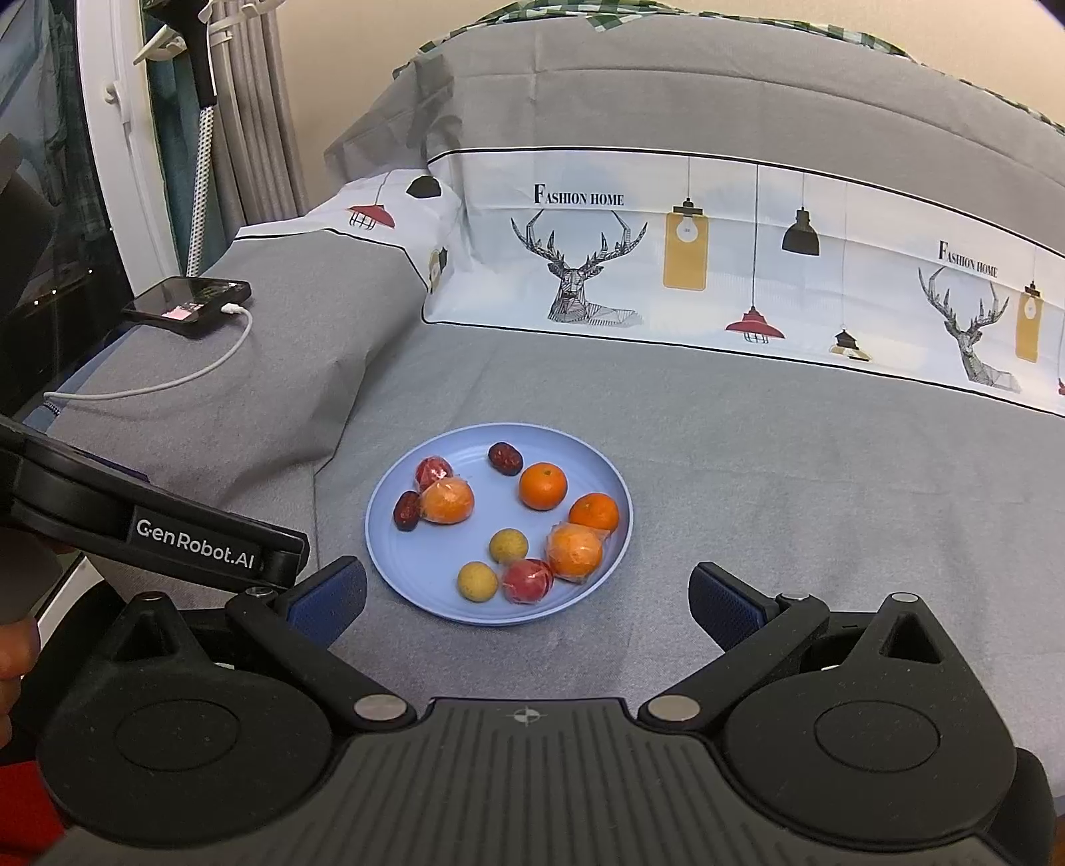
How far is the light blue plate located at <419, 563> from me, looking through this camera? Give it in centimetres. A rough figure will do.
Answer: Its depth is about 35 cm.
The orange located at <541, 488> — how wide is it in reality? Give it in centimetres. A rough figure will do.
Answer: 4 cm or so.
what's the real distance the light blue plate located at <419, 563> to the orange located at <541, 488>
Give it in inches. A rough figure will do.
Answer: The distance is about 4 in.
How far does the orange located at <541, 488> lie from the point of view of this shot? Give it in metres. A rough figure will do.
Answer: Somewhere near 0.38 m.
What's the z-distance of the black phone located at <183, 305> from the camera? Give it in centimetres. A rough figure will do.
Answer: 35 cm or so.
